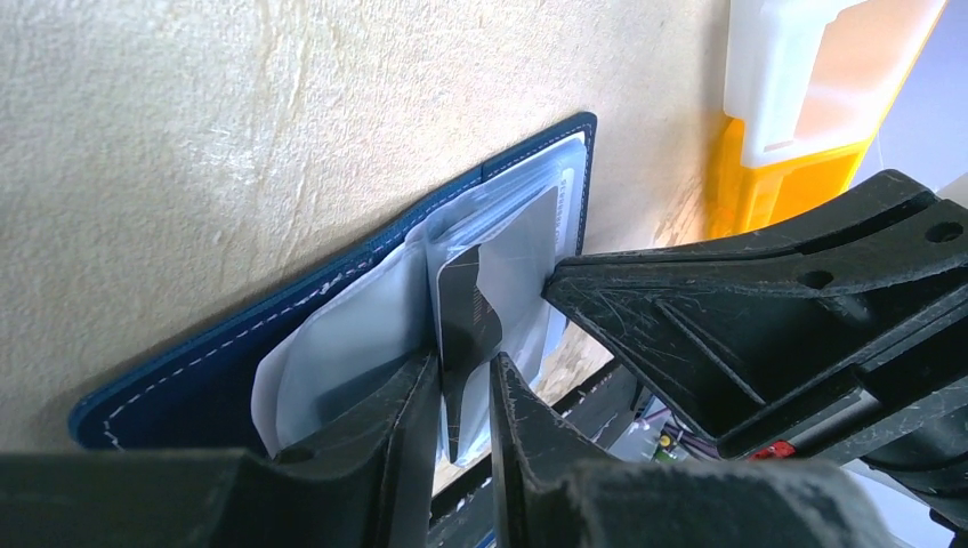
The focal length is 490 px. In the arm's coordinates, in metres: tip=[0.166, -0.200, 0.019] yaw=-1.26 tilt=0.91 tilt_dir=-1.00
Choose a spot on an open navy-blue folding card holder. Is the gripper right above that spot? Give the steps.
Open navy-blue folding card holder: at (172, 383)
Where the gripper would land: (465, 358)
Error right in the picture ~ -0.067 m
Error up in the picture ~ 0.039 m, after correcting for the viewing angle (in raw pixels, the point is below the landing spot)
Picture right, in the arm's axes = (cos(yaw), sin(yaw)) = (cos(-1.26), sin(-1.26)) = (0.306, -0.952)
Picture up, in the arm's axes = (-sin(yaw), cos(yaw)) = (0.952, 0.306)
Move = error right * picture right + error up * picture up = -0.067 * (0.306, -0.952) + 0.039 * (0.952, 0.306) = (0.017, 0.076) m
Goal = tip + move = (0.166, -0.200) + (0.017, 0.076) = (0.183, -0.124) m
Distance to move = sqrt(0.017**2 + 0.076**2) = 0.078 m
Lined up (within 0.02 m)? 0.078 >= 0.02, so no
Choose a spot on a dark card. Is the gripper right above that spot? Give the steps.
Dark card: at (466, 319)
Where the gripper would land: (465, 358)
Error right in the picture ~ 0.000 m
Error up in the picture ~ 0.015 m
Picture right, in the arm's axes = (cos(yaw), sin(yaw)) = (cos(-1.26), sin(-1.26)) = (0.306, -0.952)
Picture up, in the arm's axes = (-sin(yaw), cos(yaw)) = (0.952, 0.306)
Move = error right * picture right + error up * picture up = 0.000 * (0.306, -0.952) + 0.015 * (0.952, 0.306) = (0.014, 0.005) m
Goal = tip + move = (0.166, -0.200) + (0.014, 0.005) = (0.180, -0.195) m
Distance to move = sqrt(0.014**2 + 0.005**2) = 0.015 m
Lined up (within 0.02 m)? 0.015 < 0.02, so yes
